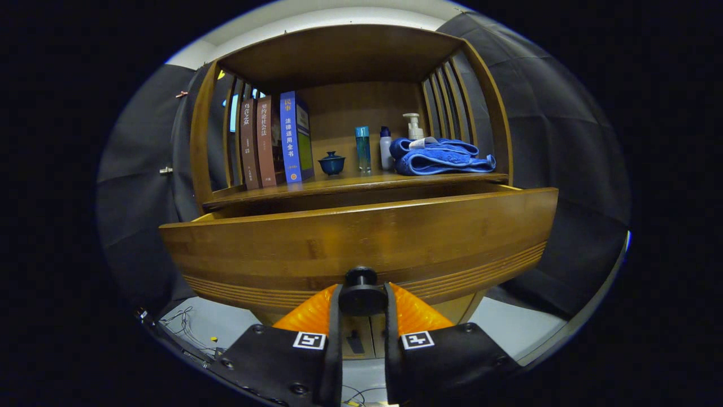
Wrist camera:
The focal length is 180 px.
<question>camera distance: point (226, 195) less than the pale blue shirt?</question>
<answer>Not in this picture.</answer>
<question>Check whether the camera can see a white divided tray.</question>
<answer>No.</answer>
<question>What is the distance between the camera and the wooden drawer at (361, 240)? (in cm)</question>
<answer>13.6</answer>
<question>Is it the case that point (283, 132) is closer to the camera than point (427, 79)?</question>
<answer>Yes.</answer>
